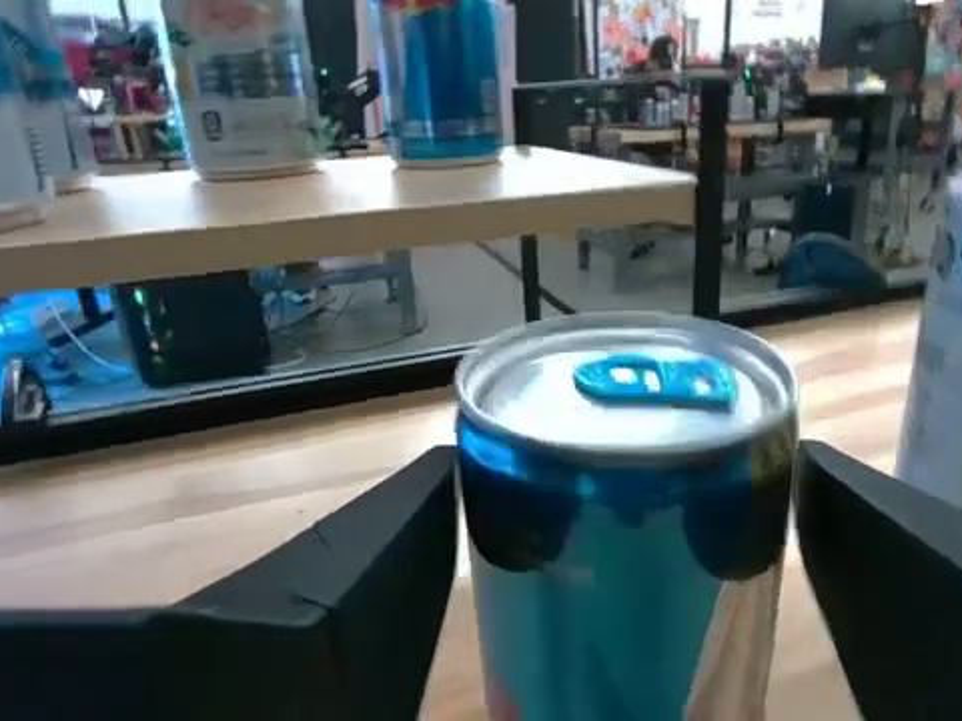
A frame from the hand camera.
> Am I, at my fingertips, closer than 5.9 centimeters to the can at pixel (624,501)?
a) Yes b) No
a
